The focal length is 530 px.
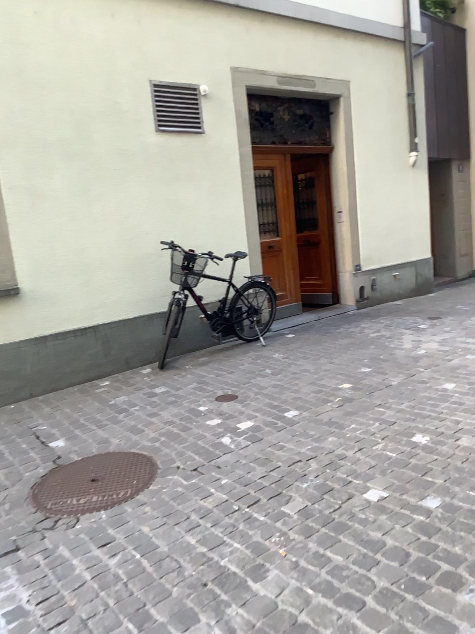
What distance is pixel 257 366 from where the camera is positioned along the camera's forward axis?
4906mm

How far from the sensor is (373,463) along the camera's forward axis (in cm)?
280

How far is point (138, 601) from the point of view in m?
1.96

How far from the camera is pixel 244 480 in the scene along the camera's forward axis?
9.19 feet

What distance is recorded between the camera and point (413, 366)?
445 centimetres

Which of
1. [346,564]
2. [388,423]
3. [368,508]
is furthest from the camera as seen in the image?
[388,423]

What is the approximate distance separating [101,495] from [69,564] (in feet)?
1.96

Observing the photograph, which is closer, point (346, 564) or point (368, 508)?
point (346, 564)

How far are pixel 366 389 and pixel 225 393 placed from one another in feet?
3.65

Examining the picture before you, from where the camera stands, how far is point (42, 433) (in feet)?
12.4

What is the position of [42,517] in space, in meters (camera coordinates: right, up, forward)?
(-1.00, -1.06, 2.70)

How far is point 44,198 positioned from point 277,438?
3015 mm

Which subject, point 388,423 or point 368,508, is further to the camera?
point 388,423

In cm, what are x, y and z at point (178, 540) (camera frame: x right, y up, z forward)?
(-26, -102, 233)

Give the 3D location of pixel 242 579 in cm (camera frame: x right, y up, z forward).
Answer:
(2, -102, 200)

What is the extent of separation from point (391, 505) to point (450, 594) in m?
0.60

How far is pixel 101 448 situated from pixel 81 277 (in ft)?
6.66

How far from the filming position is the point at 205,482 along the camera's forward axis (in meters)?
2.84

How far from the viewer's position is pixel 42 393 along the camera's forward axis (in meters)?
4.71

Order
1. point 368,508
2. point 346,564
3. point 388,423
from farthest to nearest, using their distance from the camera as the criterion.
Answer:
point 388,423, point 368,508, point 346,564

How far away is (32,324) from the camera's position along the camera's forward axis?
4691 mm

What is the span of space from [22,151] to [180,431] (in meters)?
2.85
